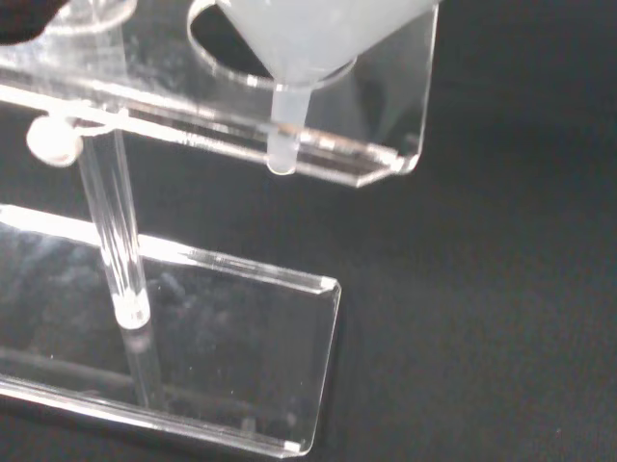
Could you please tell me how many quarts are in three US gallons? There are 12 US quarts in three US gallons.
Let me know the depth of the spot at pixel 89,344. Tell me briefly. Maybe 28.5 cm.
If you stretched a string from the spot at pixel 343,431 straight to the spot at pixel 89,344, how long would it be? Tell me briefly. The distance is about 12.8 cm.
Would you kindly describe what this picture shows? A frosted plastic funnel sits in a hole of a clear plastic stand, with a clear tube hanging down beside it, against a dark surface.
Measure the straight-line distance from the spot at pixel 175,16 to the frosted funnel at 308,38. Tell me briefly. They're about 4.9 cm apart.
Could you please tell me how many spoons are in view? None are visible.
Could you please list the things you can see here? I can see a frosted funnel, a clear plastic stand, a clear tube, a small white rounded piece and a dark surface.
